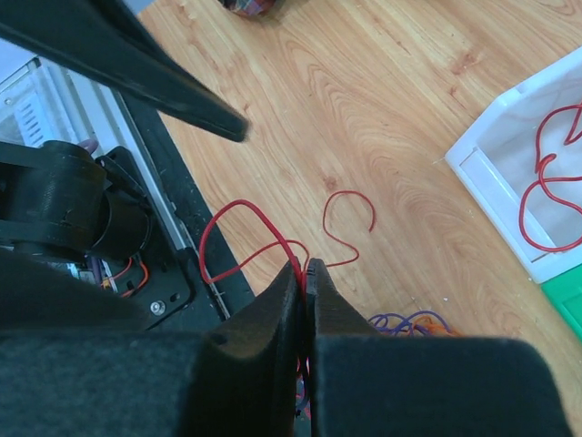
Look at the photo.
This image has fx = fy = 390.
<question>Find the real distance, not the image one, between the spot at x=373, y=94 and the spot at x=571, y=57. Measure in meters.</question>
<answer>~0.168m</answer>
<question>Tell me the distance from the camera to the spot at x=373, y=94. Measure in meters.</question>
<answer>0.373m or so.</answer>
<question>Give me the depth of the spot at x=571, y=57. Measure in meters.</question>
<answer>0.247m or so.</answer>
<question>In three-dimensional space, how far apart are the spot at x=515, y=111 and the spot at x=324, y=117? Measure in meters.</question>
<answer>Looks like 0.176m.</answer>
<question>I'm checking: the spot at x=85, y=238 further than 0.6m from the camera?</question>
<answer>Nope</answer>
<question>I want the one farther from the camera, the spot at x=324, y=117 or the spot at x=464, y=193.</question>
<answer>That's the spot at x=324, y=117.</answer>
<question>At what distance from the camera does the spot at x=515, y=111 appear? Measure in meters.</question>
<answer>It's about 0.265m away.</answer>
<question>How far do you reckon the spot at x=464, y=193 is from the spot at x=536, y=96? Measure in meters.</question>
<answer>Looks like 0.094m.</answer>
